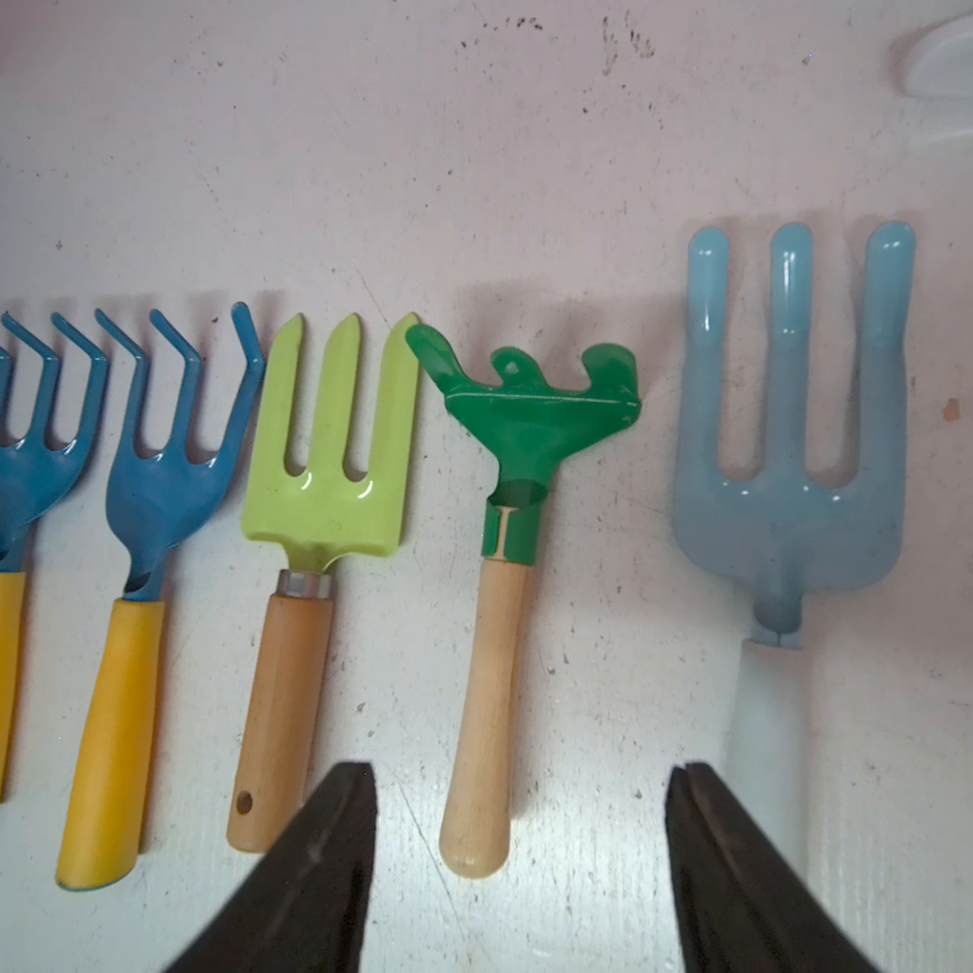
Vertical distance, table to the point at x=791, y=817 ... 0.02 metres
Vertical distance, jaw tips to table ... 0.09 metres
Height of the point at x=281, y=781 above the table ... 0.02 metres
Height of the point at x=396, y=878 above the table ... 0.00 metres
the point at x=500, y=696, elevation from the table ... 0.02 metres
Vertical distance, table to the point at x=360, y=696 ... 0.00 metres
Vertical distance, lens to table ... 0.19 metres
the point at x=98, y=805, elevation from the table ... 0.02 metres
